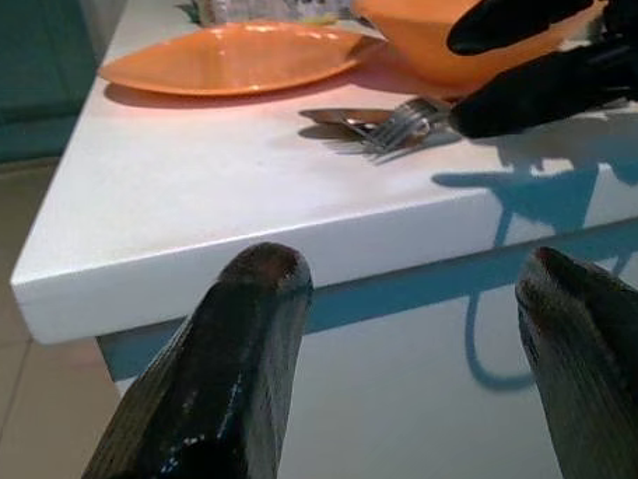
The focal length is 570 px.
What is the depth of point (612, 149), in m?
0.303
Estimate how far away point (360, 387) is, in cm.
33.5
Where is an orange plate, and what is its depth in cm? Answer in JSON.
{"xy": [256, 56], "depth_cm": 51.4}
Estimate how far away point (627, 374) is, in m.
0.066
